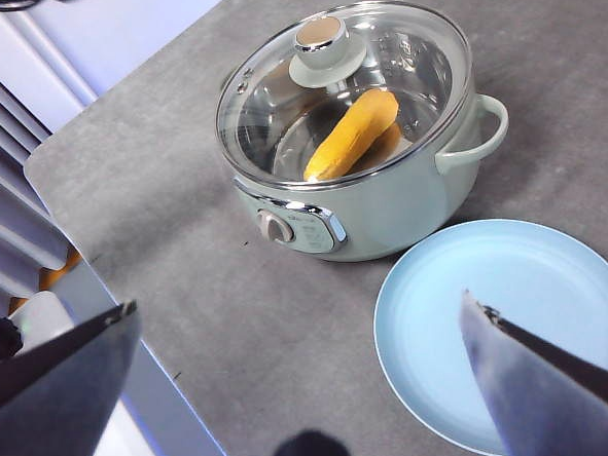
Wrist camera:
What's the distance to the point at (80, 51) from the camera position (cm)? roughly 134.3 cm
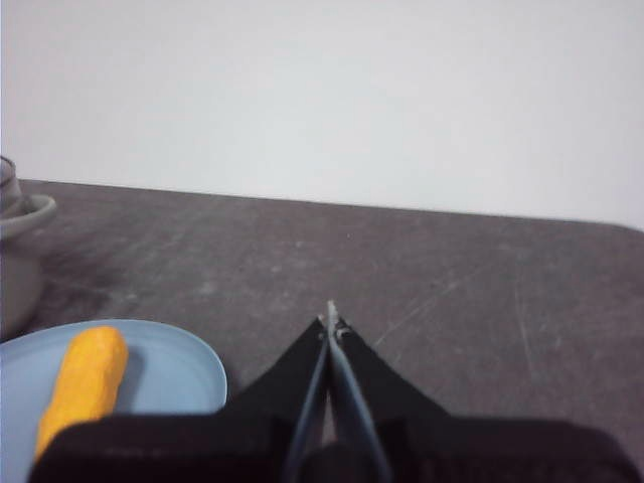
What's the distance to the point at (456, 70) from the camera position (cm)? roughly 67.5 cm
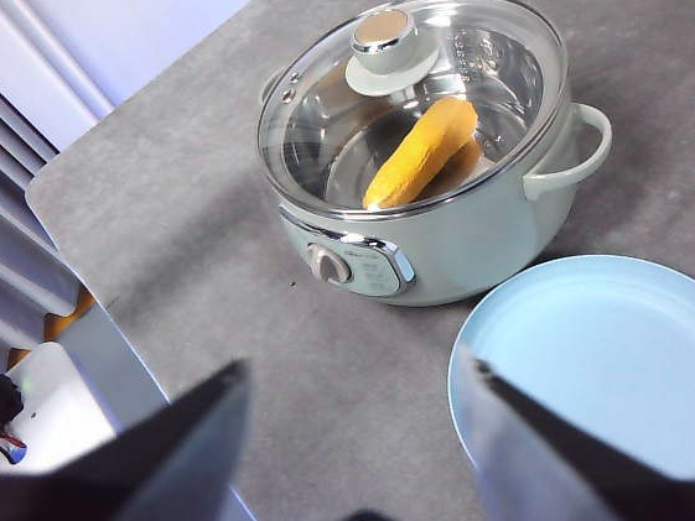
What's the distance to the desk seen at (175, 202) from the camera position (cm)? roughly 66.4 cm
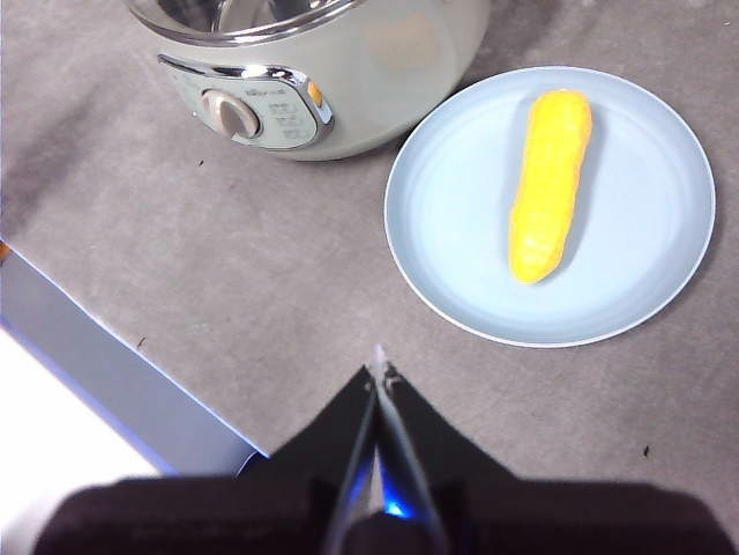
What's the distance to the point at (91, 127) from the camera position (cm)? roughly 49.5 cm
